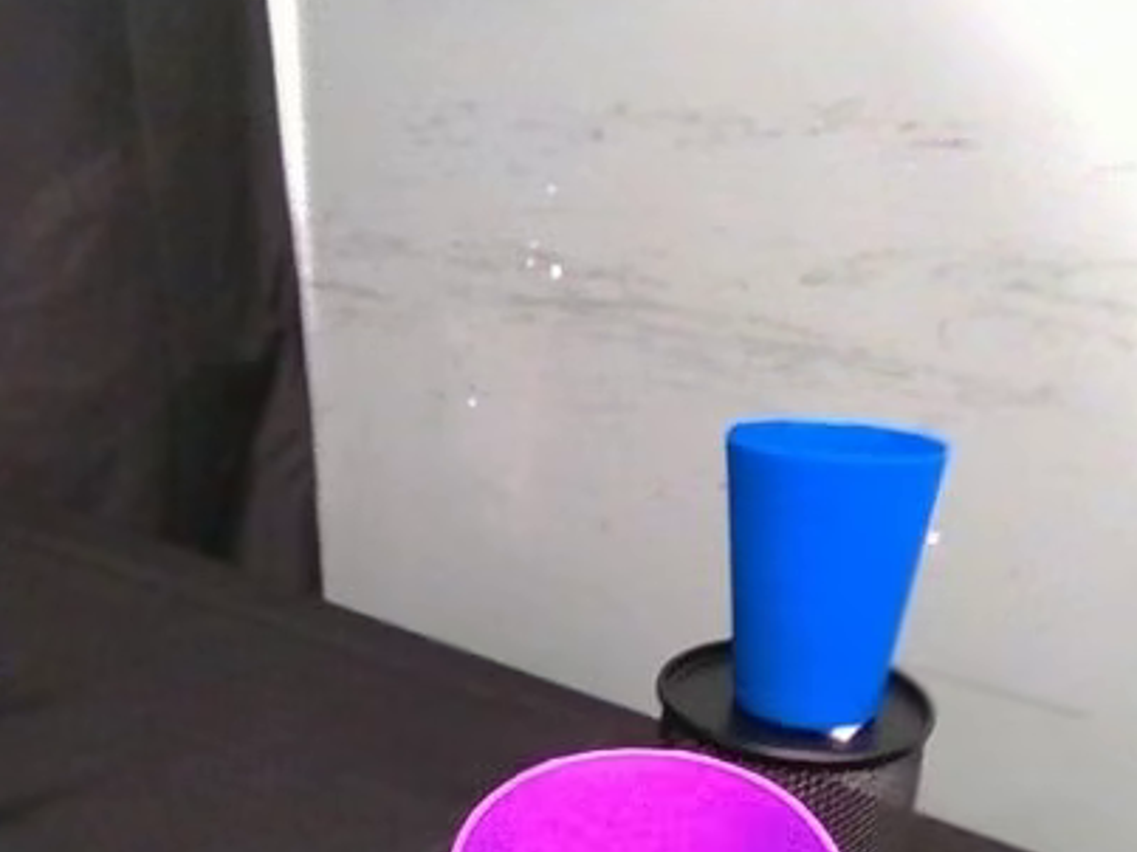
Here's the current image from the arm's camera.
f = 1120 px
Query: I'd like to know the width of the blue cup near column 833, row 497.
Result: About 50 mm.
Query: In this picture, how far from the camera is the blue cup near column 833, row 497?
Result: About 293 mm.
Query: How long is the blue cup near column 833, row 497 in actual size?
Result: About 95 mm.
